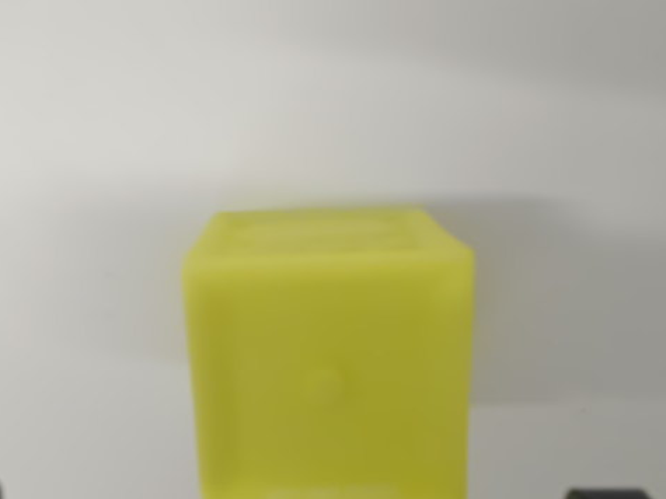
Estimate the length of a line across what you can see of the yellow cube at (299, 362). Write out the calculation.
Real span ≈ 5.4 cm
Edges: (192, 366), (468, 357)
Span in the image = √((468 − 192)² + (366 − 357)²) = 276 px
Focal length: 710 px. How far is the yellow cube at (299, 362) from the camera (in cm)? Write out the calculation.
Distance from the camera = focal length × real span ÷ span in the image = 710 × 5.4 ÷ 276 = 13.9 cm
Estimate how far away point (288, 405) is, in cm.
14.1
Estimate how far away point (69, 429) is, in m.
0.198
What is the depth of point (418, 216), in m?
0.170
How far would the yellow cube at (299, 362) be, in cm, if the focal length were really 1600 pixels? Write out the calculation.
Distance from the camera = focal length × real span ÷ span in the image = 1600 × 5.4 ÷ 276 = 31.3 cm
